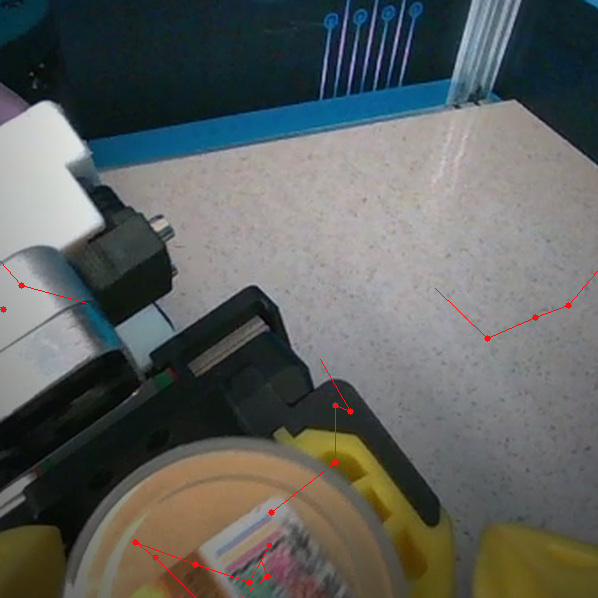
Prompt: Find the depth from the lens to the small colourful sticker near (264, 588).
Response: Approx. 8.2 cm.

